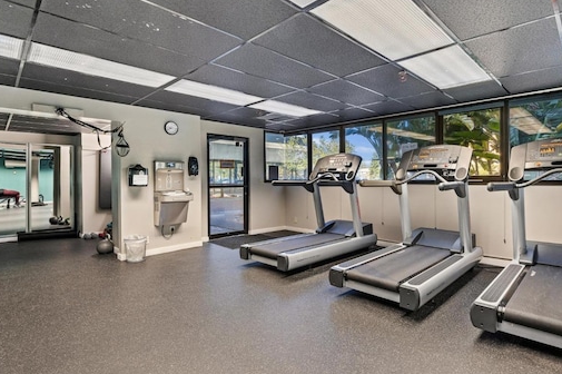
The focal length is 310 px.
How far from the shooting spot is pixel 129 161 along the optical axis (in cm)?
543

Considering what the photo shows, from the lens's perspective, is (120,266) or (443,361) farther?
(120,266)

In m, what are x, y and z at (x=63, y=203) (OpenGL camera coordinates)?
(-5.41, -0.41, -8.40)

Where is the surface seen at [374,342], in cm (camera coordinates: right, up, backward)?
(78, -128, -255)

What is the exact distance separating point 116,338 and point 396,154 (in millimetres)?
5260

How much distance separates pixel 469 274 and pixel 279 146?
17.4 feet

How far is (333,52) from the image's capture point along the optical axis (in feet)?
10.2

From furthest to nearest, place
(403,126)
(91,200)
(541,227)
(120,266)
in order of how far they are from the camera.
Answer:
1. (91,200)
2. (403,126)
3. (120,266)
4. (541,227)

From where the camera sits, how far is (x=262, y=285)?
3.99 m

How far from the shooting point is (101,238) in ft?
23.4

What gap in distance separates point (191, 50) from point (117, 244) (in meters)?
3.86

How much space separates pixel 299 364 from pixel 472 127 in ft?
15.3

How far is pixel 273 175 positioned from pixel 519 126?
5.02 meters

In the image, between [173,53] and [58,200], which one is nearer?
[173,53]

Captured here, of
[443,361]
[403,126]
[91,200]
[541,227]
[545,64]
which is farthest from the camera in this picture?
[91,200]

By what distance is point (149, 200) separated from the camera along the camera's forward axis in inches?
222

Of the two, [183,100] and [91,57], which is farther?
[183,100]

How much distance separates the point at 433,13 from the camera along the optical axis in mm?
2333

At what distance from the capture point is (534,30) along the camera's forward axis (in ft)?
8.09

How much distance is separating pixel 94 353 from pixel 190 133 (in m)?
4.27

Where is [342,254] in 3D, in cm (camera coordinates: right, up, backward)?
(101, -109, -503)

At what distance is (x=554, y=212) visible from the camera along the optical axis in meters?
4.07

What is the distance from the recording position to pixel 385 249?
4393 mm
